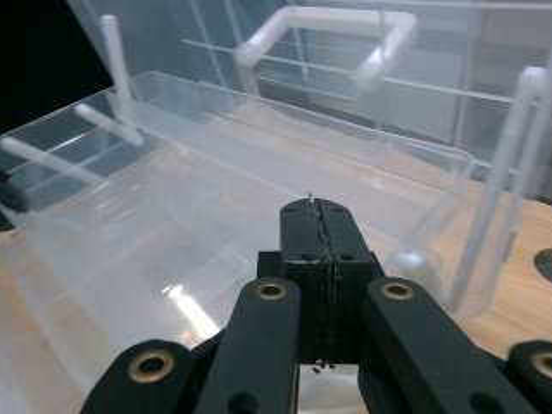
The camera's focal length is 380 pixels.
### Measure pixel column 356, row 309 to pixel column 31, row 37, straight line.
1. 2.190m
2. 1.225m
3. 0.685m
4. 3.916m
3

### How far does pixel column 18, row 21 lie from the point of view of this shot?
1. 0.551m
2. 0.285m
1

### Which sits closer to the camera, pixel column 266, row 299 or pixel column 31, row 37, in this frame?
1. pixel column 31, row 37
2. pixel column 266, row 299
2

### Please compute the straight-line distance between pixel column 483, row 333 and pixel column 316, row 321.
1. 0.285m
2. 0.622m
1

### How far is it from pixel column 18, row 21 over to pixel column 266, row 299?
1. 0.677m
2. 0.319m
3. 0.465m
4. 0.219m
1

